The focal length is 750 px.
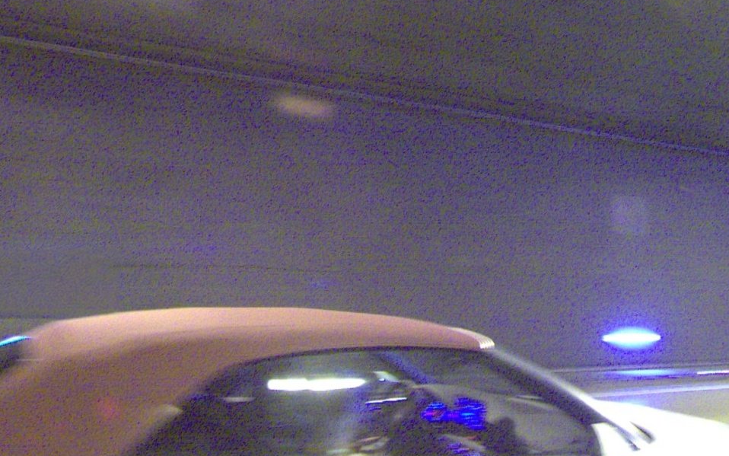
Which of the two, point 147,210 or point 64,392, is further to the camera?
point 147,210

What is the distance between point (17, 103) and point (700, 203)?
39.4ft

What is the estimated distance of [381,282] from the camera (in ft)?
37.4

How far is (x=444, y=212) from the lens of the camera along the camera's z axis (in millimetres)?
12030

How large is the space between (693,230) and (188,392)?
46.8 feet

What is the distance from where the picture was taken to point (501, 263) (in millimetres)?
12410

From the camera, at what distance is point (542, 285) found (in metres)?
12.8

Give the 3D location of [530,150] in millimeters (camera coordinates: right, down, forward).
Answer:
(2877, -1286, 12891)

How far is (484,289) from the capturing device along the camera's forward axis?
40.0 ft

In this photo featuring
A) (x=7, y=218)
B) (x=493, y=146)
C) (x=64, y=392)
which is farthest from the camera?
(x=493, y=146)

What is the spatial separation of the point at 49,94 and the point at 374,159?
14.5ft

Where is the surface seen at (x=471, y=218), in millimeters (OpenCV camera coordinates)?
(1760, -141, 12213)

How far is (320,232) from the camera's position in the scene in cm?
1108

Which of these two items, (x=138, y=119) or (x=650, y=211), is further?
(x=650, y=211)

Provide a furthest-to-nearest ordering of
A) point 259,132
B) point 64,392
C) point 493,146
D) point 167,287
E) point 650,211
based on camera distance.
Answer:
point 650,211 > point 493,146 > point 259,132 > point 167,287 > point 64,392

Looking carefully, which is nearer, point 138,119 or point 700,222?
point 138,119

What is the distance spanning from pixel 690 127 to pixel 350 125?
22.6 feet

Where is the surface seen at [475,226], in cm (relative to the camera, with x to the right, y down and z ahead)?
(185, -2, 1228)

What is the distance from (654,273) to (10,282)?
1079cm

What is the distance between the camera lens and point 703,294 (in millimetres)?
14426

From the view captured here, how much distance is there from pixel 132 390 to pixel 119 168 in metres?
8.47

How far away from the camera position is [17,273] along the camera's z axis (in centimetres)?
926

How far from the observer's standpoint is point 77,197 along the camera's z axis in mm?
9750
